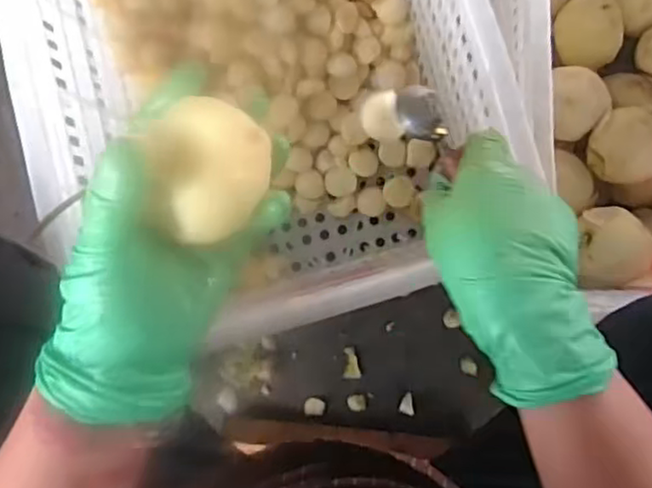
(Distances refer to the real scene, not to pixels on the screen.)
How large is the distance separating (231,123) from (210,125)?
11mm

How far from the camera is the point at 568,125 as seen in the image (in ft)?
2.077

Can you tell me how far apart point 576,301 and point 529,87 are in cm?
21.5

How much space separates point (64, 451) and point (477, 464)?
41.5 centimetres

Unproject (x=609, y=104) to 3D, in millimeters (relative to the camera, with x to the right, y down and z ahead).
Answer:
(290, -143, 626)

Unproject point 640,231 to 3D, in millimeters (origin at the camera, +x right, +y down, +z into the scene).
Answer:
(306, -13, 610)

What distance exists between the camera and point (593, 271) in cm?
61.3

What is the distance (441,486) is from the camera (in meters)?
0.457

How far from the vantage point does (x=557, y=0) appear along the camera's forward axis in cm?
65.9

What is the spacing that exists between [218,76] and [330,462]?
1.450 ft

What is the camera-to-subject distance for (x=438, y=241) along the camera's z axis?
0.368 meters

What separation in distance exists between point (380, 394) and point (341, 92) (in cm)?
35.6

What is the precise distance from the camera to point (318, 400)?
80.0 cm

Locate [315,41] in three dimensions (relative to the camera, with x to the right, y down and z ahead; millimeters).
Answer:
(-10, -229, 711)

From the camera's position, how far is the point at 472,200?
1.175ft

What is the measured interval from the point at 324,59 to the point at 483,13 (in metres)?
0.274

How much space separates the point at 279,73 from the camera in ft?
2.348

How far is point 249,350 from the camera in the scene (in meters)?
0.794
